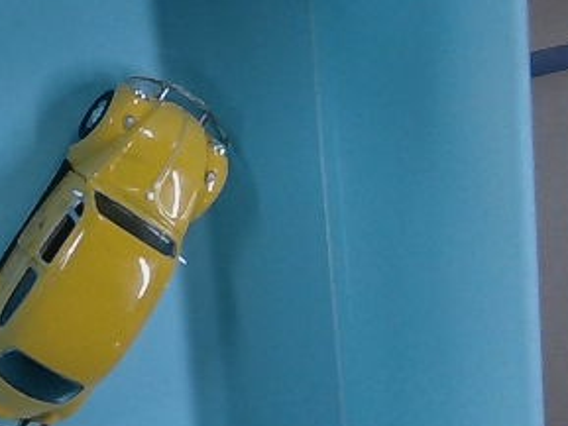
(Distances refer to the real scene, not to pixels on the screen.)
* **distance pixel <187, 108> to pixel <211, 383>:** 10.0 cm
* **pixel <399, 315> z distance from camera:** 31.3 cm
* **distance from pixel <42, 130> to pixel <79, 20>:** 3.8 cm
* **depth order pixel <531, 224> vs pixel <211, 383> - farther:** Pixel <211, 383>
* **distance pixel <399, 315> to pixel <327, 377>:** 5.2 cm
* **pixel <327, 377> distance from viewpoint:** 35.1 cm
